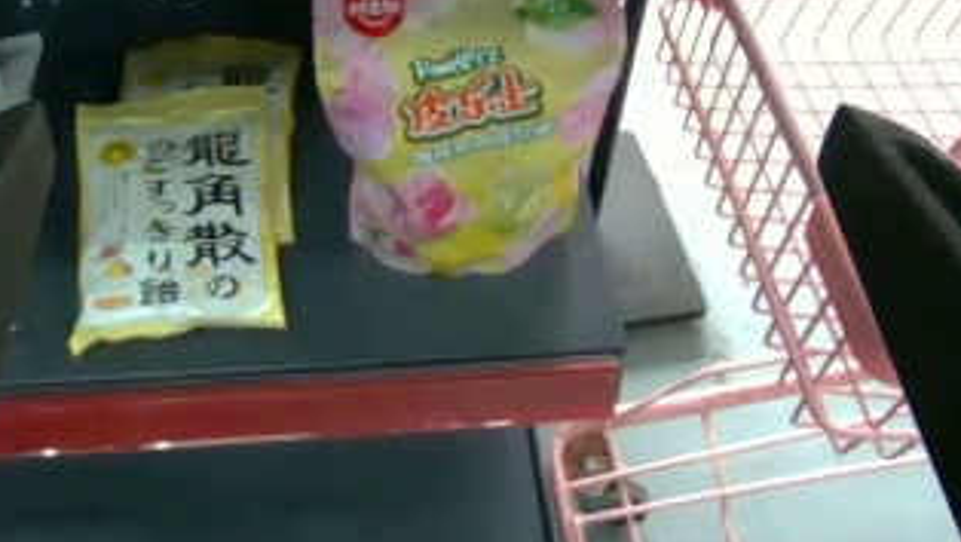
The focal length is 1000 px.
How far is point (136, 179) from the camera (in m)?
0.662
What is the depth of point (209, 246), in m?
0.632
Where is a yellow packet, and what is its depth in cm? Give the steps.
Position in the image: (179, 237)
Edges: (80, 226), (266, 211)
Size in the image = sqrt((266 - 80)^2 + (226 - 211)^2) = 187 px
Real size ≈ 11.9 cm
Distance from the camera = focal length * real size / size in the image = 1000 * 11.9 / 187 = 63.6 cm
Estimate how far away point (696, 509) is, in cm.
108.4
